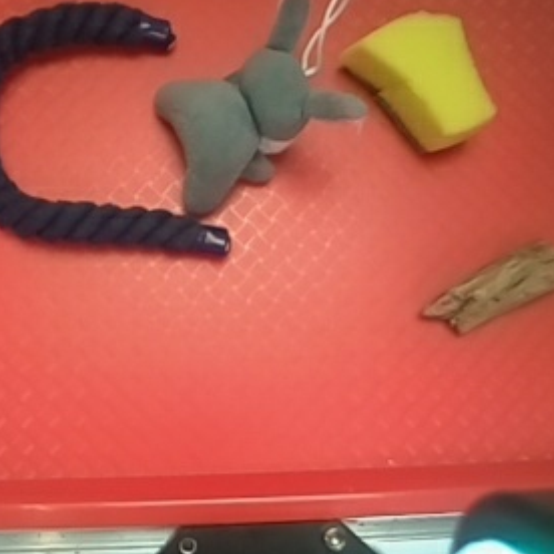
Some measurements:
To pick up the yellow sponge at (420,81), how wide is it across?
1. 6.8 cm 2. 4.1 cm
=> 2.
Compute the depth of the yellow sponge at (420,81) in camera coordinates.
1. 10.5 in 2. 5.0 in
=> 1.
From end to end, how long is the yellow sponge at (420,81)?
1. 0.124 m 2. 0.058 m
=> 2.
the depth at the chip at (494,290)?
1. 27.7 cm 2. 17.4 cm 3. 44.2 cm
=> 1.
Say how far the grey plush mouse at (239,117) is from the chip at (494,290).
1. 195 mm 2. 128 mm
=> 2.
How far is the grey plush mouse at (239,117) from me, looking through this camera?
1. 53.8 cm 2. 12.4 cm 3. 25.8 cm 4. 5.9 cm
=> 3.
